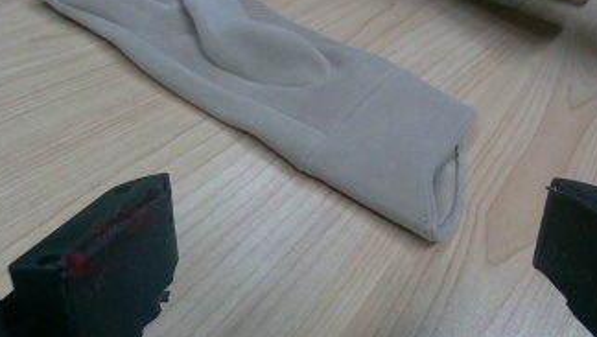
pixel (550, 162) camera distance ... 18.3 cm
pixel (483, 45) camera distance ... 24.9 cm
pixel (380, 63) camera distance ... 21.2 cm
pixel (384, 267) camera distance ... 13.6 cm
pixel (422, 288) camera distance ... 13.2 cm
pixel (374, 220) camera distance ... 15.0 cm
